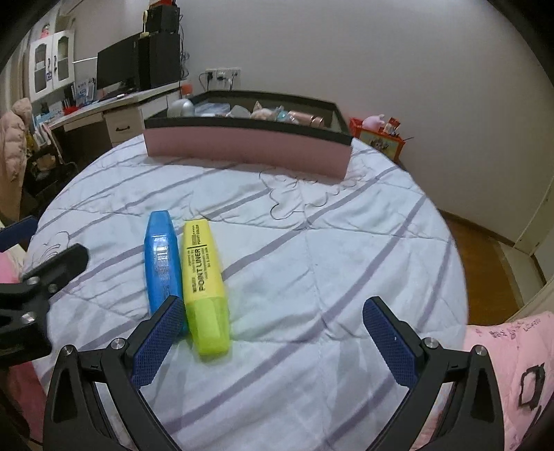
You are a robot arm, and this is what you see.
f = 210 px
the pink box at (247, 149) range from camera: 23.9 centimetres
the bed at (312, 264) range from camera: 15.2 centimetres
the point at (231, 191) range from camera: 20.7 centimetres
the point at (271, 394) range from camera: 8.9 centimetres
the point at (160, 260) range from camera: 12.9 centimetres
